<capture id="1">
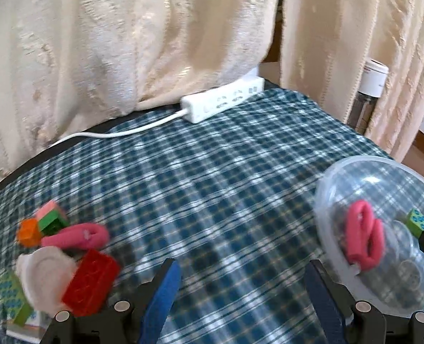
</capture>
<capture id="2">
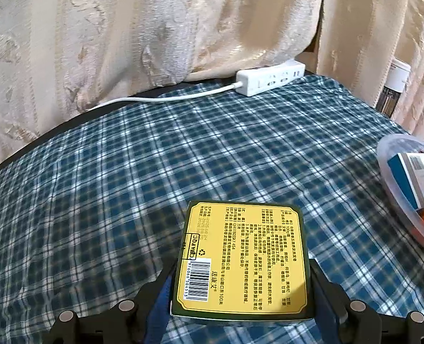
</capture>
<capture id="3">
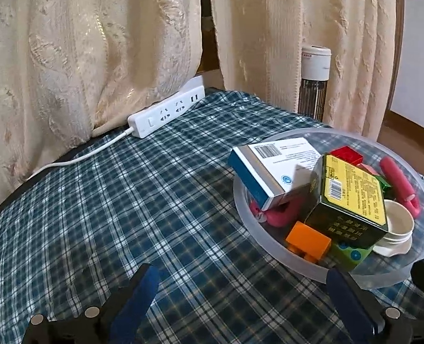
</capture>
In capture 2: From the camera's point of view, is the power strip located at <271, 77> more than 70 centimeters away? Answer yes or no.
No.
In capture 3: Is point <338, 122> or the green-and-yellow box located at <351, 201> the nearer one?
That's the green-and-yellow box located at <351, 201>.
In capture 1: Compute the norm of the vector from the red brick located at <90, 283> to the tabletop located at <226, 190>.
They're about 17.6 centimeters apart.
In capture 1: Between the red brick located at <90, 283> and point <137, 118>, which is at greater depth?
Looks like point <137, 118>.
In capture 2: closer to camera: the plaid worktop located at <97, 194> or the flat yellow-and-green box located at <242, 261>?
I'd say the flat yellow-and-green box.
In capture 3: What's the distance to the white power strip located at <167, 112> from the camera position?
42.8 centimeters or so.
